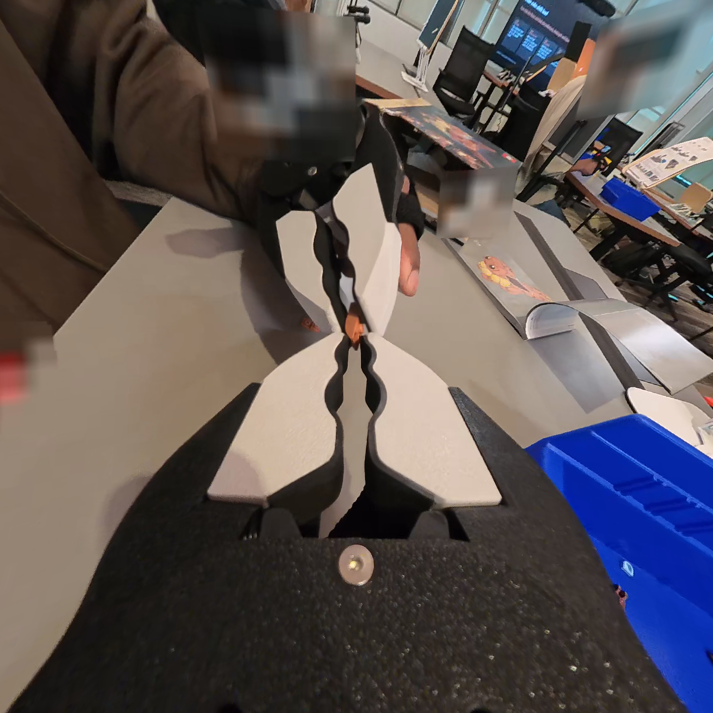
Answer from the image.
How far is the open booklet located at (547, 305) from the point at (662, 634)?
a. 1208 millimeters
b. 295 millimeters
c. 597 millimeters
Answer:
b
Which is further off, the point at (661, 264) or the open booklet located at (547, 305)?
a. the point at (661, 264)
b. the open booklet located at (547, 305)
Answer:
a
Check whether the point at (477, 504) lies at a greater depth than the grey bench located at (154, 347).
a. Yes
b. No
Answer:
b
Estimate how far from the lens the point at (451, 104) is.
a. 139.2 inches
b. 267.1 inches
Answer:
a
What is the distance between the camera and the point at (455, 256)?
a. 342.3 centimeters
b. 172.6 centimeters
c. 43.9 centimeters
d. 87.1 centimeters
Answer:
c
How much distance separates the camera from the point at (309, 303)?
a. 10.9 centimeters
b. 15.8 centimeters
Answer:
b
